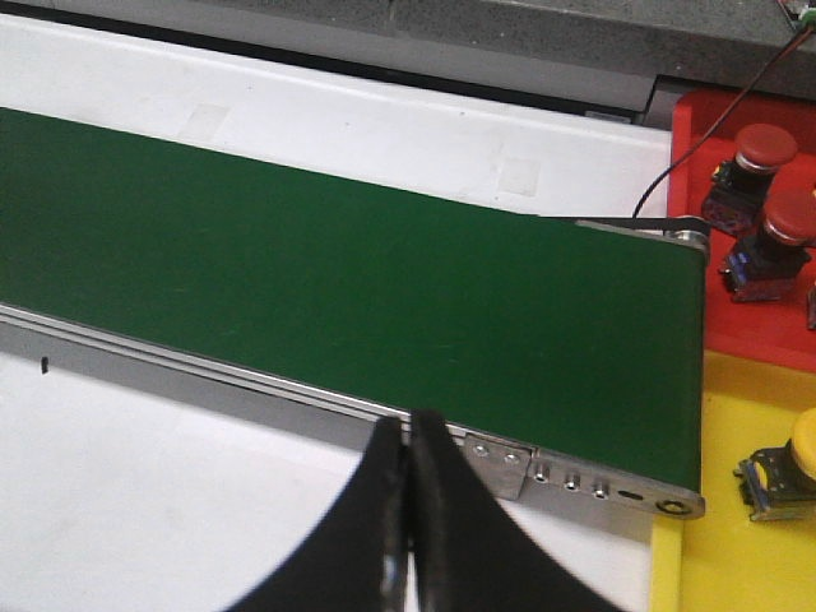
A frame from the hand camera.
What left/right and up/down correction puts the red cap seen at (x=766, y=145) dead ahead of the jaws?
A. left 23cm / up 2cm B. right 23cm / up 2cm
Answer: B.
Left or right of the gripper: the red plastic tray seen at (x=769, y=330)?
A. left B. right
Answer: B.
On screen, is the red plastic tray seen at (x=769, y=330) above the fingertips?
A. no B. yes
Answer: B.
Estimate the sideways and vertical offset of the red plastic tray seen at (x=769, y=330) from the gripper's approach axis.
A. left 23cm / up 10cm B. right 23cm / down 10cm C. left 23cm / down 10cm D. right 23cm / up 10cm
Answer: B.
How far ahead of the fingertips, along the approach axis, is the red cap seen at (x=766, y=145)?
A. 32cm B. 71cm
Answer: A.
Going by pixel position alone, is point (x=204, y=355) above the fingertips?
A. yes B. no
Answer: A.
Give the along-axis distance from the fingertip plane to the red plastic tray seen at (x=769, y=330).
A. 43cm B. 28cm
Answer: B.
